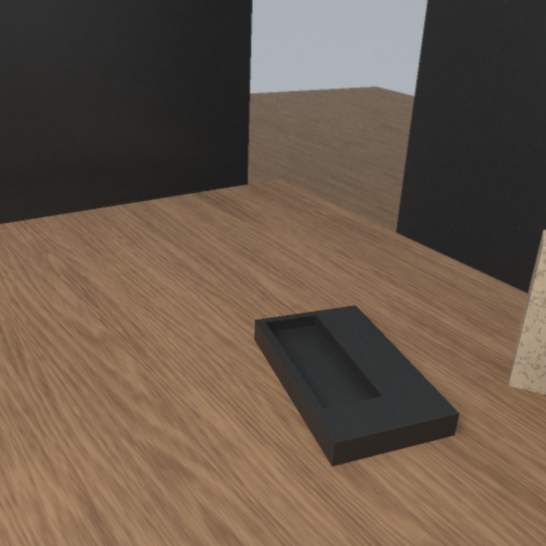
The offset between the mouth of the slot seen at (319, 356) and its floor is 0.9 centimeters.
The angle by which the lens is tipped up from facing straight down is 64°.
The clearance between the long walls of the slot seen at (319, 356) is 4.1 centimeters.
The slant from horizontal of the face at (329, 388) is 0°.
